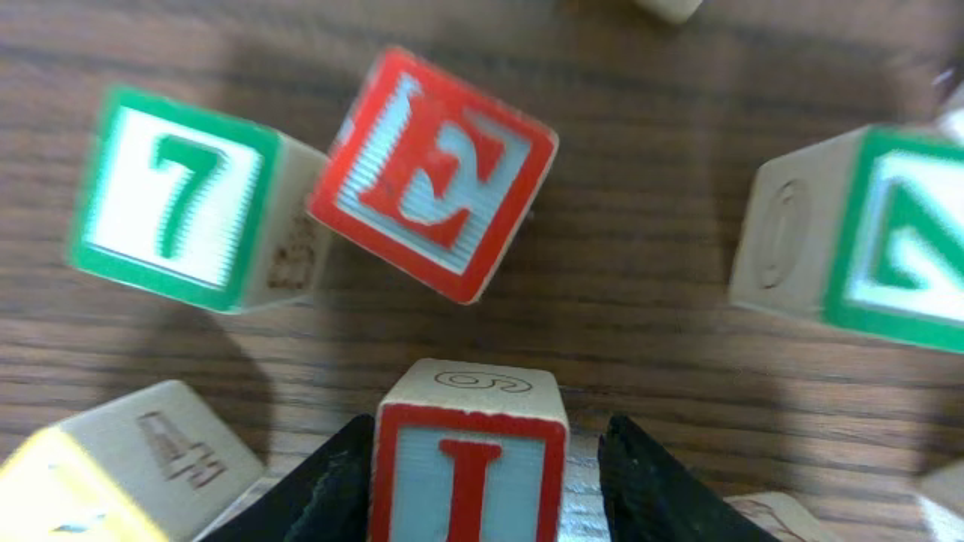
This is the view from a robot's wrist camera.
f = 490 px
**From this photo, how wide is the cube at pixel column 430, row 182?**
Around 3.0 centimeters across.

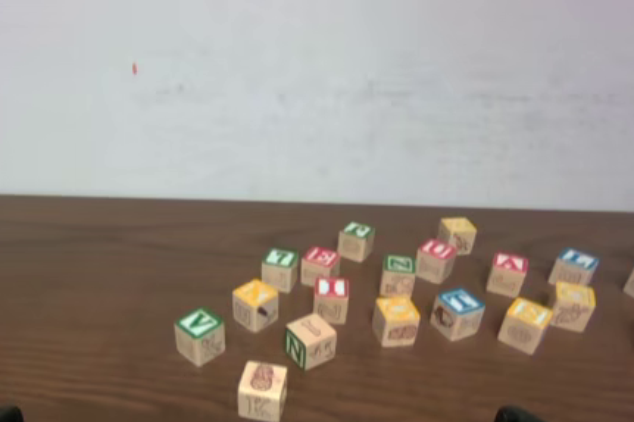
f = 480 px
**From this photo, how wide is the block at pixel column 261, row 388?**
Around 3.3 centimeters across.

